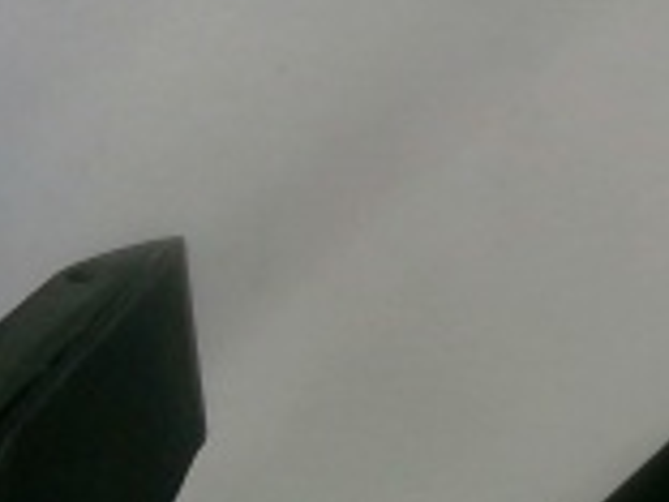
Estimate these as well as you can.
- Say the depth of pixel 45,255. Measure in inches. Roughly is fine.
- approximately 10in
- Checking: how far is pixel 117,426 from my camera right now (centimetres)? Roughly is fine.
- approximately 8cm
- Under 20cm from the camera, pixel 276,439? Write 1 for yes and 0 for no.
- 0
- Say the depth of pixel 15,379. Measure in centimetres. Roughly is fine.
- approximately 7cm
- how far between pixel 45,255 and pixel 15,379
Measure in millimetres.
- approximately 196mm
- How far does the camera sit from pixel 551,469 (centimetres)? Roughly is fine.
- approximately 26cm
